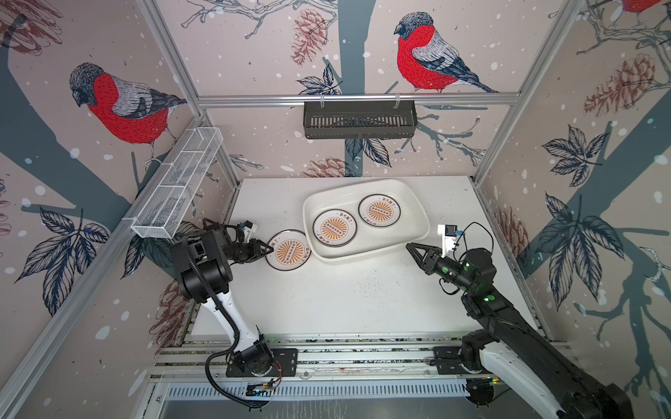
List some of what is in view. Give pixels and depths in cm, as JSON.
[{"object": "black hanging wire basket", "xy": [322, 119], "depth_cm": 95.4}]
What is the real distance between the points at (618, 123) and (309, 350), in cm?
101.2
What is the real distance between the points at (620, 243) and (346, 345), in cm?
76.0
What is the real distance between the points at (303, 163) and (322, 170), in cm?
9.7
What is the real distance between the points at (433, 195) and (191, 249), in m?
0.99
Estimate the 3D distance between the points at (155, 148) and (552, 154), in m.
1.23
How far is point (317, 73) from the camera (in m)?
0.91
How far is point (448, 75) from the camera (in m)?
0.91
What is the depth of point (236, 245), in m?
0.86
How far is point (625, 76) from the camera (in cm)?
58.5
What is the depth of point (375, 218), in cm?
106.0
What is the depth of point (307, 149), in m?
1.15
